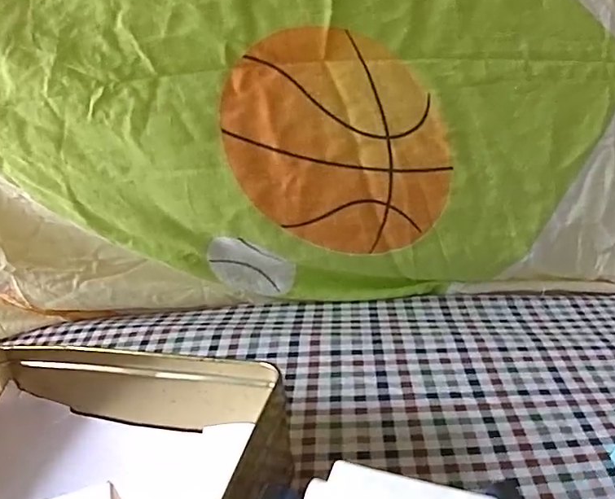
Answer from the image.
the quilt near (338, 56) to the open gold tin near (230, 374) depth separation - 8.2 centimetres
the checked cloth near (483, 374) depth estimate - 28.2 centimetres
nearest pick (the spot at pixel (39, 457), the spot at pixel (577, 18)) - The spot at pixel (39, 457)
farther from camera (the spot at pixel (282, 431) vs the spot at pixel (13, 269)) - The spot at pixel (13, 269)
